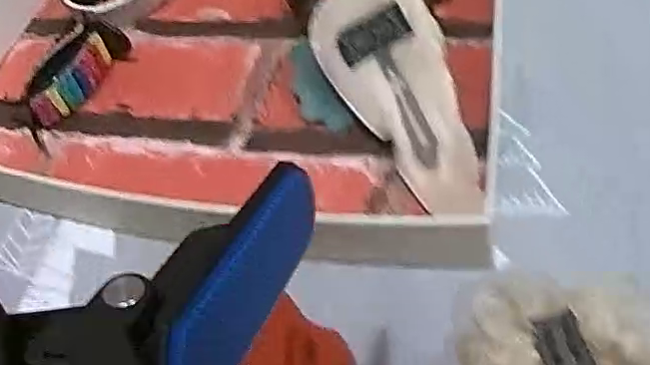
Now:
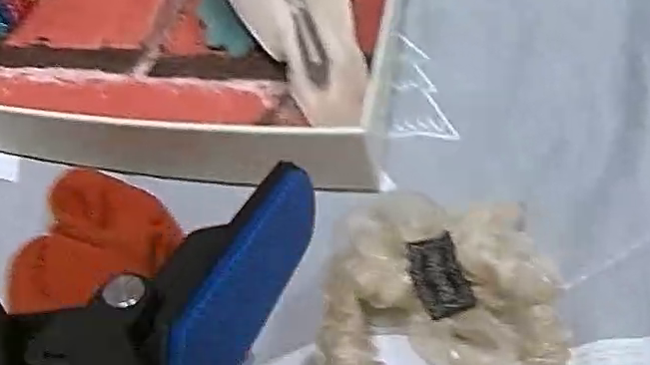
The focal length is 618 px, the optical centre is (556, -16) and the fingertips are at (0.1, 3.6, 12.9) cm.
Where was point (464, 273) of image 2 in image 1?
[587, 346]
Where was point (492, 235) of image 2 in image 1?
[611, 311]
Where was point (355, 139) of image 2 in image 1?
[481, 228]
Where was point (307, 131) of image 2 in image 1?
[429, 220]
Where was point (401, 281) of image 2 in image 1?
[531, 357]
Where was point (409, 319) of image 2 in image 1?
out of view
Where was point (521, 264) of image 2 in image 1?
[640, 337]
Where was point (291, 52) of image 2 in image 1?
[396, 132]
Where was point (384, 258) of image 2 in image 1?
[513, 336]
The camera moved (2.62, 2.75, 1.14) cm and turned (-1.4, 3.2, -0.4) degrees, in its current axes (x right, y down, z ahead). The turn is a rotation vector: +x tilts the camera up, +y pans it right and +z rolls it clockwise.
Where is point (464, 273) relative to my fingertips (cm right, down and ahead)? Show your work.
In image 1: (587, 346)
Lens distortion: too large to triangulate
Depth ≈ 16.4 cm
Right of the camera ≈ -2.7 cm
Down from the camera ≈ 8.4 cm
Offset = (right, down, depth) - fingertips = (-2.7, 8.4, 16.4) - (0.1, 3.6, 12.9) = (-2.8, 4.8, 3.5) cm
Is that point where the fingertips would close? no
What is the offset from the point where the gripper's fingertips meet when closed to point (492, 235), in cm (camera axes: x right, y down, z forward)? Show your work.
In image 1: (611, 311)
Lens distortion: too large to triangulate
Depth ≈ 17.6 cm
Right of the camera ≈ -1.9 cm
Down from the camera ≈ 7.6 cm
Offset = (right, down, depth) - fingertips = (-1.9, 7.6, 17.6) - (0.1, 3.6, 12.9) = (-2.0, 4.0, 4.7) cm
Is that point where the fingertips would close? no
